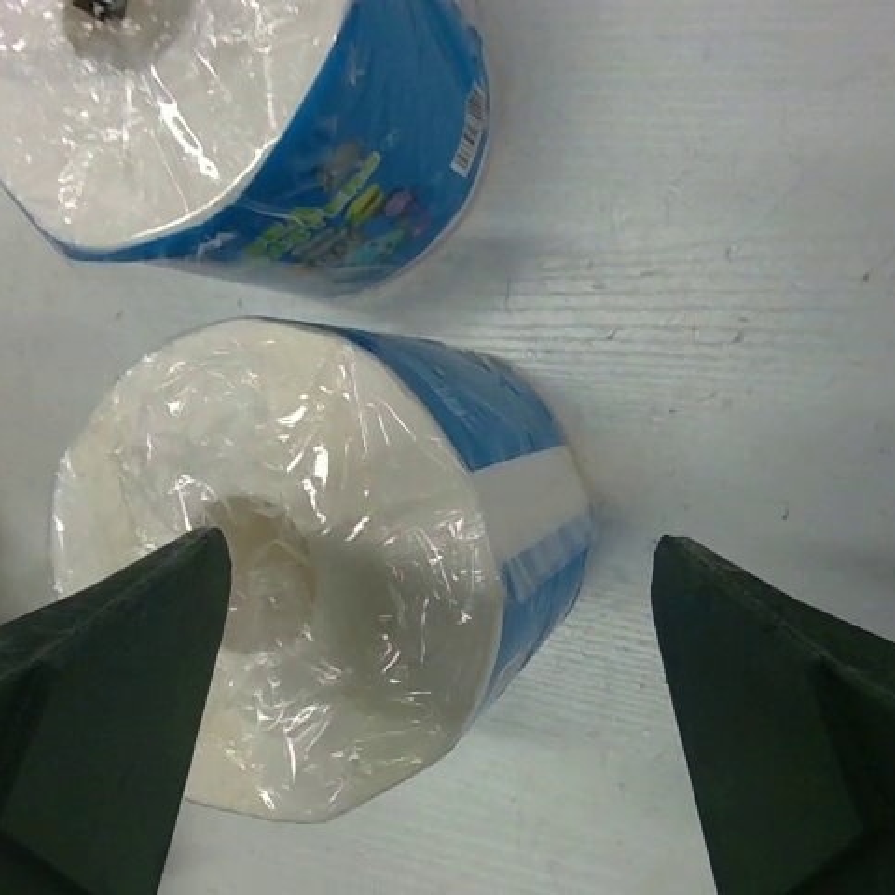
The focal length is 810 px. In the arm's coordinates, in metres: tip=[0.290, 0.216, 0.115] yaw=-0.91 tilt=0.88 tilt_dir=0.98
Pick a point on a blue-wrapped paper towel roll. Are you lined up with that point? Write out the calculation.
Blue-wrapped paper towel roll: at (364, 448)
Spot straight below the gripper: (449, 540)
Gap right in the image ≈ -0.017 m
Gap up in the image ≈ 0.017 m
Image right, in the arm's axes = (cos(yaw), sin(yaw)) = (cos(-0.91), sin(-0.91)) = (0.614, -0.790)
Image up, in the arm's axes = (-sin(yaw), cos(yaw)) = (0.790, 0.614)
Move = gap right · image right + gap up · image up = -0.017 · (0.614, -0.790) + 0.017 · (0.790, 0.614) = (0.003, 0.024) m
Goal = tip + move = (0.290, 0.216) + (0.003, 0.024) = (0.293, 0.240) m
Distance to move = √(0.003² + 0.024²) = 0.024 m
Lined up (within 0.02 m)? 0.024 ≥ 0.02, so no
